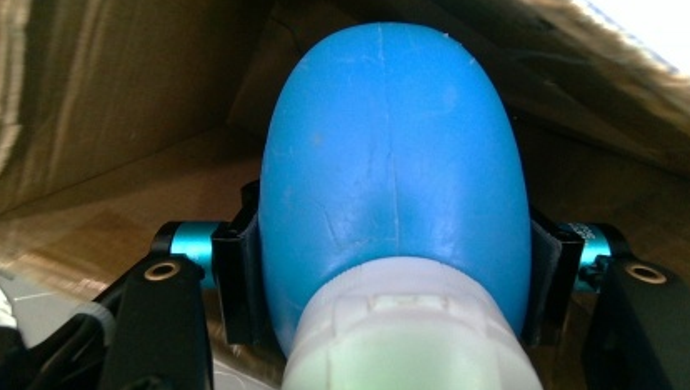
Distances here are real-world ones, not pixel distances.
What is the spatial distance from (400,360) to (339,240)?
2.9cm

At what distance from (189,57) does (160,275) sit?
0.092m

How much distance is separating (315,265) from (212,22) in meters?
0.111

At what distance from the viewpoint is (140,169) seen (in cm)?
12.6

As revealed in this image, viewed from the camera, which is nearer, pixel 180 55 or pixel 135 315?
pixel 135 315

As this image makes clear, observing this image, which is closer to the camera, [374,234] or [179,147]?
[374,234]

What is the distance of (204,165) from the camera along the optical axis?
6.15 inches

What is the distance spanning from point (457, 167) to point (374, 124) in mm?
20

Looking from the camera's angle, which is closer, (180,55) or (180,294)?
(180,294)

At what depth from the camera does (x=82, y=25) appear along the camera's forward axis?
77 millimetres

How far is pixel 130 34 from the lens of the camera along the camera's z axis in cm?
9.3

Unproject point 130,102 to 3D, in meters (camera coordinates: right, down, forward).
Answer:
(-0.064, -0.028, 0.108)

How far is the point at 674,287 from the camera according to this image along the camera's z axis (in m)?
0.069

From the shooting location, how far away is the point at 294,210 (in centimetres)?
8.0

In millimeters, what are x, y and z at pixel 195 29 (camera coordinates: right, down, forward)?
(-53, -59, 128)

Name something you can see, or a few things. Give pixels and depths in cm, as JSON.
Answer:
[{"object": "blue plastic bottle", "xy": [394, 152], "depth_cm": 7.7}, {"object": "white cap", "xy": [407, 337], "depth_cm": 5.3}]

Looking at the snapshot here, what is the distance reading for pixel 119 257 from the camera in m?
0.092

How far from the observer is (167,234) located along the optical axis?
0.270 ft
